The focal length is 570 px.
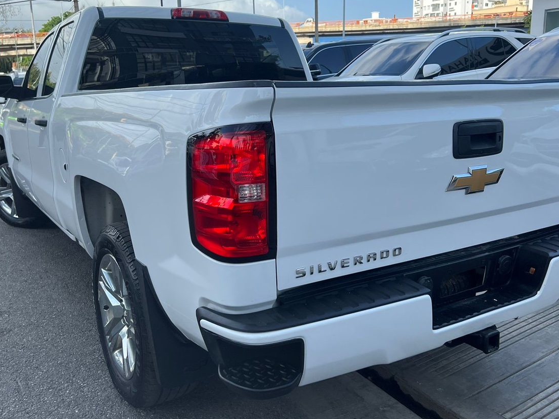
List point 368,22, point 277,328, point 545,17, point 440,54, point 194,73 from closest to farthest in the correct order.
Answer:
point 277,328, point 194,73, point 440,54, point 545,17, point 368,22

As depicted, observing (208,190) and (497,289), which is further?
(497,289)

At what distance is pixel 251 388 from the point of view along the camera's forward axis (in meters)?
2.01

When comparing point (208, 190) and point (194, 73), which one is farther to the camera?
point (194, 73)

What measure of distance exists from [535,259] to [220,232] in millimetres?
1515

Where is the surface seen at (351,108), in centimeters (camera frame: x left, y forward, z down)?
(-26, 205, -37)

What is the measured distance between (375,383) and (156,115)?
192cm

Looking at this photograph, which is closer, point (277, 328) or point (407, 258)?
point (277, 328)

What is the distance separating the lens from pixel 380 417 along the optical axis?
281 cm

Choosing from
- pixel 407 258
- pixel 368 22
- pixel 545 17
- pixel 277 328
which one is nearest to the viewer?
pixel 277 328

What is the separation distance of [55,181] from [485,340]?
2.77 meters

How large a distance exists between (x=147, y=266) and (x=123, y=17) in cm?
214

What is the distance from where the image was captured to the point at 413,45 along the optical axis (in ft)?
27.9

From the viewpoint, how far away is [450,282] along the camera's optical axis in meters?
2.53

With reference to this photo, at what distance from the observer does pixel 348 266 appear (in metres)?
2.16

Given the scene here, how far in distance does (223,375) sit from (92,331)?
1973 mm

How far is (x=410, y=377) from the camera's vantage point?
3.09m

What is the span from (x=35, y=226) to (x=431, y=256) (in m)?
4.90

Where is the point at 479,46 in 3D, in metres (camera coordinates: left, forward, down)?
(-3.22, 9.06, -2.63)

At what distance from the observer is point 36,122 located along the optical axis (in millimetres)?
3971

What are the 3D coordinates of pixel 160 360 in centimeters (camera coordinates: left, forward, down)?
(51, 245, 64)

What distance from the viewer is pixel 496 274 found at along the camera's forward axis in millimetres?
2625

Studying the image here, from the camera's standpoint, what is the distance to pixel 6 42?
73.8 meters
